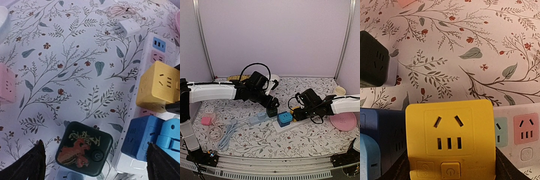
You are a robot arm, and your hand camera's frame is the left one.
Which direction and how far sideways to align the fingertips with the dark green cube plug located at (84, 154)?
Left by 14 millimeters.
Which direction and how far sideways to align the fingertips with the white charger located at (127, 28)?
Right by 72 millimeters.
Guess how far the dark green cube plug located at (84, 154) is from the lens.
About 132 millimeters.
Estimate how much forward motion is left before the fingertips draw level with the white charger located at (127, 28).
About 242 millimeters.
Determine, in the wrist camera frame, whether the TCP must shift up or down to point straight at the dark green cube plug located at (84, 154).
Down.
